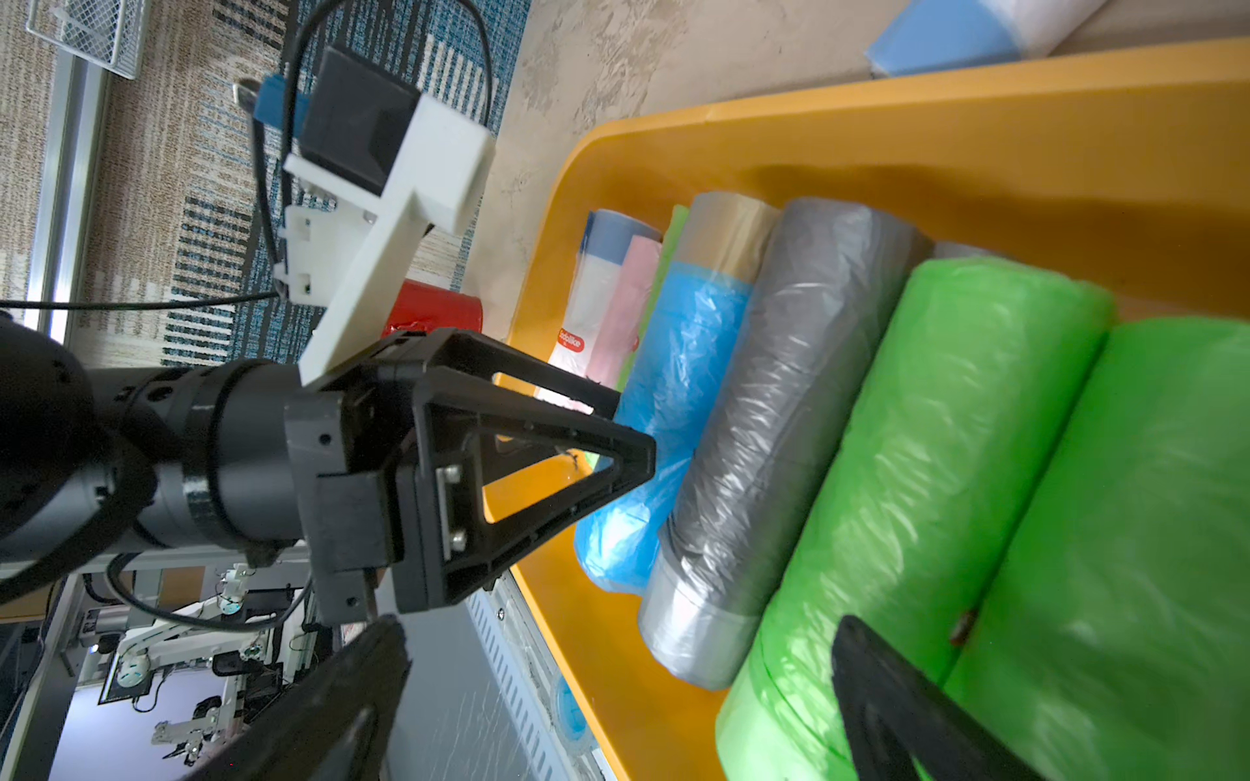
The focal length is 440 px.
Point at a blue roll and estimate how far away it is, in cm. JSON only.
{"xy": [700, 307], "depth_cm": 16.5}
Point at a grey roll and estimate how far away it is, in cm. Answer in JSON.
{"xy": [844, 253], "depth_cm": 12.4}
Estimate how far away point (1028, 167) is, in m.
0.127
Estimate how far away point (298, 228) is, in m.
0.133
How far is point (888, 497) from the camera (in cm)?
10.8
